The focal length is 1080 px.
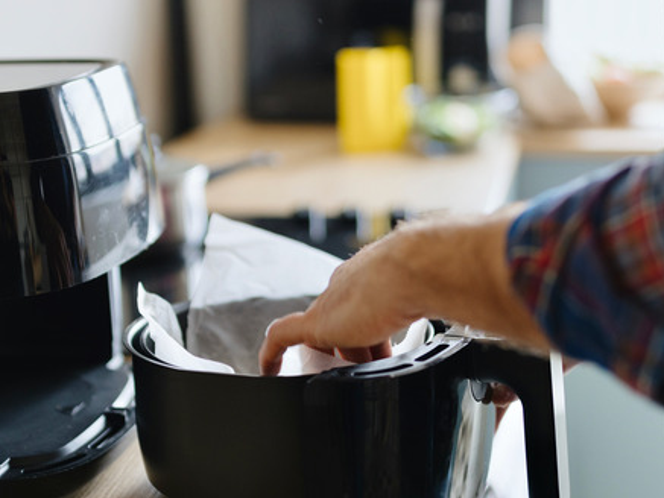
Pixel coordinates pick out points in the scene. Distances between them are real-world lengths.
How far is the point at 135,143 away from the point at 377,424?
33 centimetres

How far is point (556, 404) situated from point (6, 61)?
1.91 feet

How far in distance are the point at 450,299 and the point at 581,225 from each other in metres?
0.10

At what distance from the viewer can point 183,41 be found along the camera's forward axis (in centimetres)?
225

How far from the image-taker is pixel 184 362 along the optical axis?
0.78 meters

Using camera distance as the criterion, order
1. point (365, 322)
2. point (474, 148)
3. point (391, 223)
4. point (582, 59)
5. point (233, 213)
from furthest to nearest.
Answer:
point (582, 59), point (474, 148), point (233, 213), point (391, 223), point (365, 322)

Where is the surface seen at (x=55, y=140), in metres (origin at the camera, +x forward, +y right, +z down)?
(0.78, -0.20, -0.08)

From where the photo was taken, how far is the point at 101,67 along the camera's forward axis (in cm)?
89

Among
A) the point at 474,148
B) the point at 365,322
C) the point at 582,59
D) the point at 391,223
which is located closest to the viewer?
the point at 365,322

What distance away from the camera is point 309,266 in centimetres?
91

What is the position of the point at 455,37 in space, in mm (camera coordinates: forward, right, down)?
(2268, 259, -445)

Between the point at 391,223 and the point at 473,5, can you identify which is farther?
the point at 473,5

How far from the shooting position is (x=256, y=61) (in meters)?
2.38

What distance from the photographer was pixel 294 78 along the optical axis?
237 centimetres

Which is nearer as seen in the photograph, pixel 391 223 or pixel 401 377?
pixel 401 377

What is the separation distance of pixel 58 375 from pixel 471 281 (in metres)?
0.48

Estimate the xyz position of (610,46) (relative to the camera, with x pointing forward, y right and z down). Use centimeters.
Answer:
(265, 68, -50)

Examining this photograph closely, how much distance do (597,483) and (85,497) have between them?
1608 mm

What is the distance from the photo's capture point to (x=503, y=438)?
1.15 meters

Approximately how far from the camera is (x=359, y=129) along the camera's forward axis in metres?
2.10

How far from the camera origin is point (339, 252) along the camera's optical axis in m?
1.21

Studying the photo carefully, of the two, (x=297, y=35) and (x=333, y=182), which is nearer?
(x=333, y=182)

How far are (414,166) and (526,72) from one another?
0.41 meters
